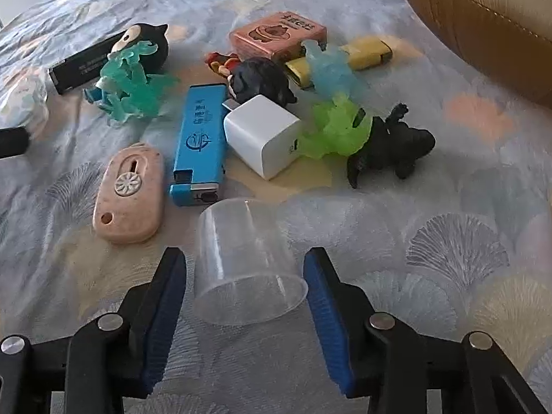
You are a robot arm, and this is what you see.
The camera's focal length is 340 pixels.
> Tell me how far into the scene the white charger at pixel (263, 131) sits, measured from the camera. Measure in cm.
Roughly 15.0 centimetres.
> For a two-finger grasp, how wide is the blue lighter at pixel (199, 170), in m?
My estimate is 0.025 metres.
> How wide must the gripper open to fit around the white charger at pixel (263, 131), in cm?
Roughly 3.7 centimetres.
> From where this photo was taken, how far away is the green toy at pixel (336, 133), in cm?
Close to 14.4 centimetres.
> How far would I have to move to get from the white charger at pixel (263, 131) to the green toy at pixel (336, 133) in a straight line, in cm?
Around 3.2 centimetres.
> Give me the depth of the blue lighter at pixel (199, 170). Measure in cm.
I'd estimate 15.8 centimetres.
